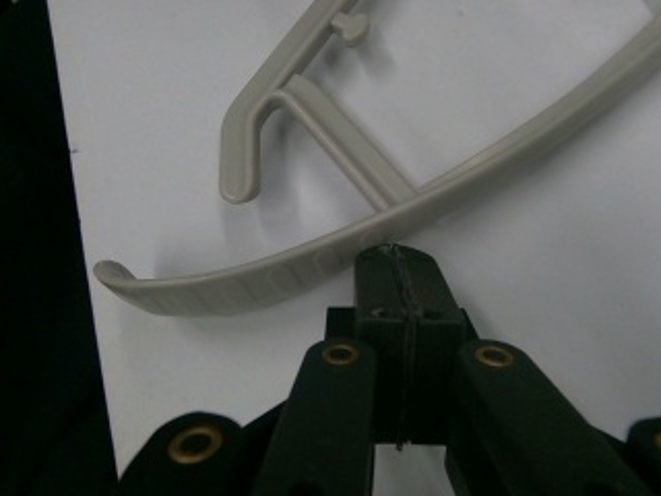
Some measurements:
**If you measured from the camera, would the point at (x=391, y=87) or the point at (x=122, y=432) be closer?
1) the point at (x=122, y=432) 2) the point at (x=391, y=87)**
1) the point at (x=122, y=432)

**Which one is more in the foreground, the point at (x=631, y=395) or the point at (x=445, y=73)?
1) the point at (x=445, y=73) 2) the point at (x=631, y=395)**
2) the point at (x=631, y=395)

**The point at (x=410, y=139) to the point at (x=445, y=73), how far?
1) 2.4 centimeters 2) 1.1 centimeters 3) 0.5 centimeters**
1) 2.4 centimeters

